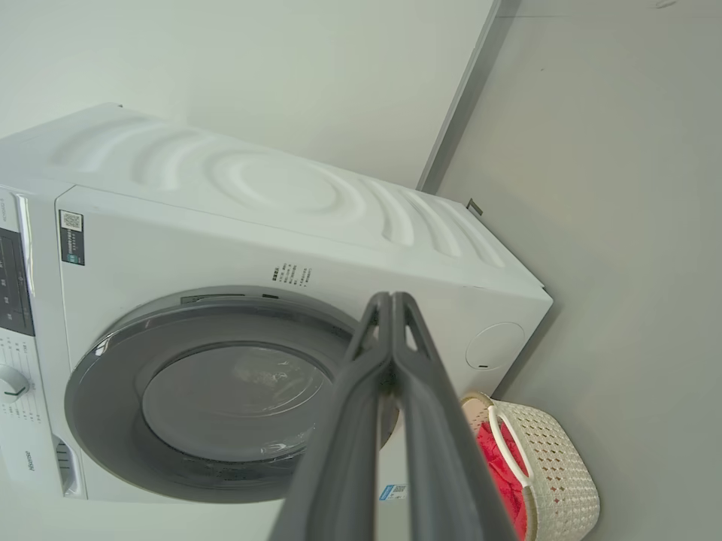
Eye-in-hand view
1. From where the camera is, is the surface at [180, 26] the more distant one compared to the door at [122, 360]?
Yes
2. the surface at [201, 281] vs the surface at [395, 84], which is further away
surface at [395, 84]
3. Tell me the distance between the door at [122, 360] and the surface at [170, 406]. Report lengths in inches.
5.0
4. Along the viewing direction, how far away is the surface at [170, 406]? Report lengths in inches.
21.1
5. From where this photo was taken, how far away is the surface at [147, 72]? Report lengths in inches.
36.2
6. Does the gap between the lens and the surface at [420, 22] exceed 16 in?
Yes
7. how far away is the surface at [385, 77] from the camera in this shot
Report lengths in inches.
38.6
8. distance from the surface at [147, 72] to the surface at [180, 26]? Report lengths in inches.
5.3
